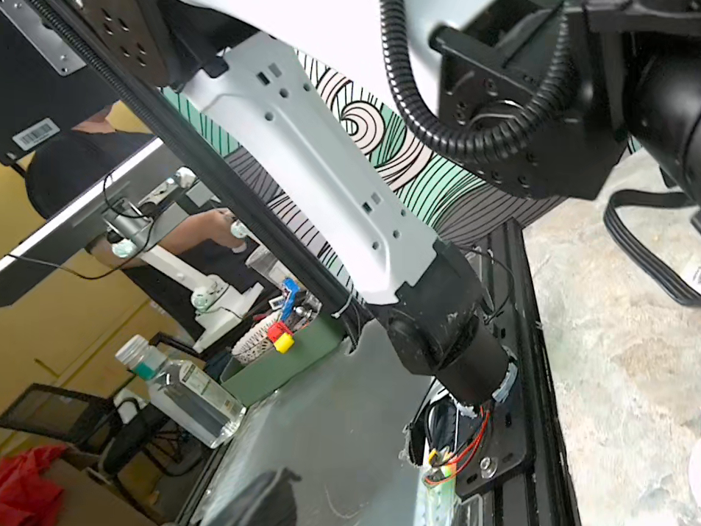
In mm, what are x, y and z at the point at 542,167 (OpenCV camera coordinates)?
(75, -35, 182)

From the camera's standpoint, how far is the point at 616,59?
5.77 inches

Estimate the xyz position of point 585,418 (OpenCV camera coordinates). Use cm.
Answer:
(18.2, 11.5, 36.3)

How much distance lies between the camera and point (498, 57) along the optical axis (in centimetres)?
18.0

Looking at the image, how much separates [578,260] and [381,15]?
1.336 feet

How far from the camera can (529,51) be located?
17.7 cm

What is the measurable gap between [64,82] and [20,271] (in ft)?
0.873

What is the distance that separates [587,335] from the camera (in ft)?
1.390

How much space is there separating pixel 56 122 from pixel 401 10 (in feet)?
2.562

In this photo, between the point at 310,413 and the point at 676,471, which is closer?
the point at 676,471

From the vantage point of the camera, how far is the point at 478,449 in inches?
16.42

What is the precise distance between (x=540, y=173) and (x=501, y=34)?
0.057m

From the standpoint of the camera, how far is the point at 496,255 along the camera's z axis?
65.9 centimetres

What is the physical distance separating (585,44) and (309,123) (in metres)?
0.237

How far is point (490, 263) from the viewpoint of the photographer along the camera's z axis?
661mm

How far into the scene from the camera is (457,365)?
43.0 centimetres

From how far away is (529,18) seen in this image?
0.188m

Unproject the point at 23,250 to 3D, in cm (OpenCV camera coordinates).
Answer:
(-44.1, -2.5, 88.0)

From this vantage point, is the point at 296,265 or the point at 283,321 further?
the point at 283,321

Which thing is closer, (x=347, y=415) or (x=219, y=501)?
(x=347, y=415)

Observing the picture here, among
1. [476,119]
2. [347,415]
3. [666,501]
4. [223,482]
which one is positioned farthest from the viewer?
[223,482]

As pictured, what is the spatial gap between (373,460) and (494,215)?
0.355 metres

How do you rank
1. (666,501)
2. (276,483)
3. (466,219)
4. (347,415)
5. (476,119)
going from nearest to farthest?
(276,483) < (476,119) < (666,501) < (347,415) < (466,219)
